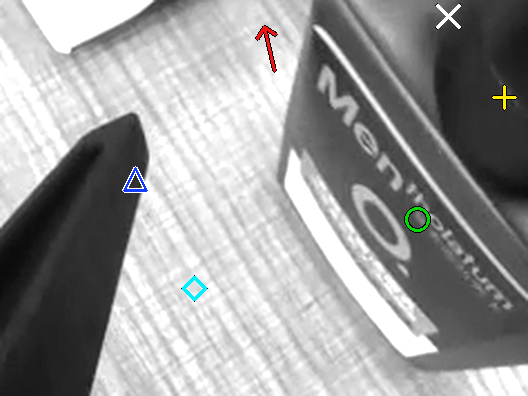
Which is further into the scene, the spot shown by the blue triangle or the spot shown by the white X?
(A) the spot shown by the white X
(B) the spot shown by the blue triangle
(B)
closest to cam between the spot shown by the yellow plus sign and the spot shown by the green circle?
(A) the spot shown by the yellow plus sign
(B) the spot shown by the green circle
(A)
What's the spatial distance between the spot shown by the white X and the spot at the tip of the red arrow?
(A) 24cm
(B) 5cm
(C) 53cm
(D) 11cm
(D)
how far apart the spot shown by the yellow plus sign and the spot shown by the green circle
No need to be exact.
4cm.
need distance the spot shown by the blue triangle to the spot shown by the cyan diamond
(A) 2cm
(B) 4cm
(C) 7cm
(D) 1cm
(C)
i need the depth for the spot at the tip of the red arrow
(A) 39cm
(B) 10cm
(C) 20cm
(C)
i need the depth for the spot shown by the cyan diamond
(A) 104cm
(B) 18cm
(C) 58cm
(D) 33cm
(B)
